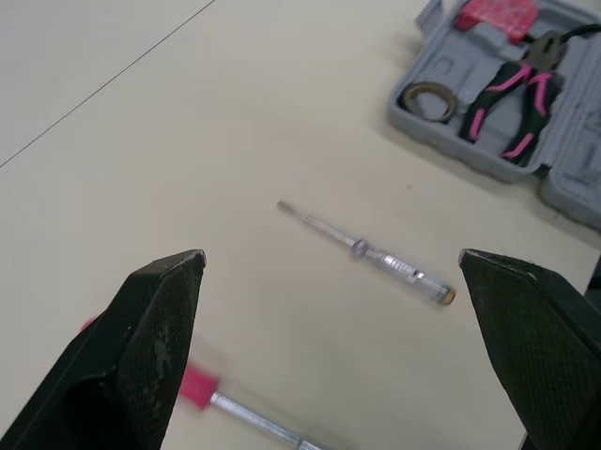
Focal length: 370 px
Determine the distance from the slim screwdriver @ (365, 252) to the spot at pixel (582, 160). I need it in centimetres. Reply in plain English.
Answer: The distance of the slim screwdriver @ (365, 252) from the spot at pixel (582, 160) is about 19 cm.
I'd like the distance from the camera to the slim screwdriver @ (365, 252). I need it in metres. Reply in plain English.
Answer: In camera coordinates, the slim screwdriver @ (365, 252) has a depth of 0.25 m.
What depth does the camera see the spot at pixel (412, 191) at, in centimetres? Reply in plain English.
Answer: Measured from the camera, the spot at pixel (412, 191) is 27 cm away.
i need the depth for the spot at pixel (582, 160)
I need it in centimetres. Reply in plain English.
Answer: The spot at pixel (582, 160) lies at roughly 28 cm from the camera.
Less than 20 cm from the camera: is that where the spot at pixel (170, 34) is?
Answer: no
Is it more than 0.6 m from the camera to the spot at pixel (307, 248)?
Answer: no
